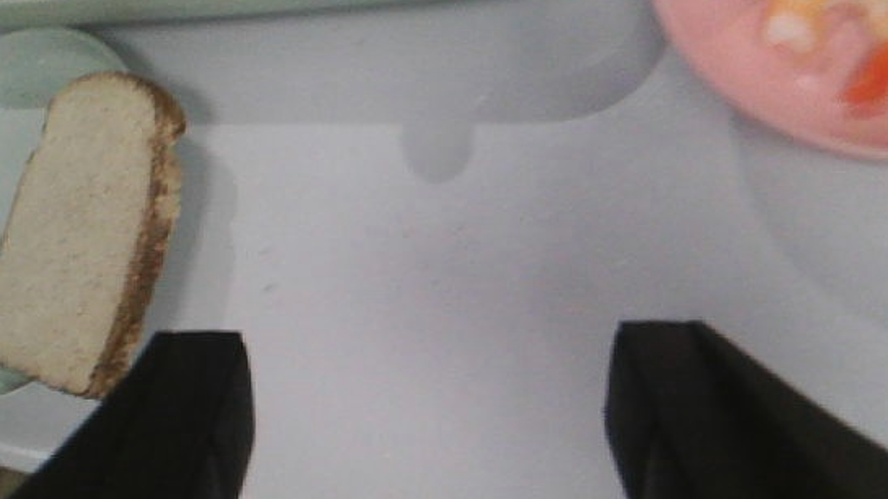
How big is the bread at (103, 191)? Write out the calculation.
Physical size ~ 13.1 cm
Edges: (36, 377), (144, 80)
Size in the image = sqrt((144 - 36)**2 + (377 - 80)**2) = 316 px
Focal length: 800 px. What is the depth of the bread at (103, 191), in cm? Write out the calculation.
Distance from the camera = focal length * physical size / size in the image = 800 * 13.1 / 316 = 33.2 cm
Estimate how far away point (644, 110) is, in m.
0.300
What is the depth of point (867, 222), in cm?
25.8
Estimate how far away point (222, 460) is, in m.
0.092
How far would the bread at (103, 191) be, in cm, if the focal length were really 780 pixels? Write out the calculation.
Distance from the camera = focal length * physical size / size in the image = 780 * 13.1 / 316 = 32.3 cm
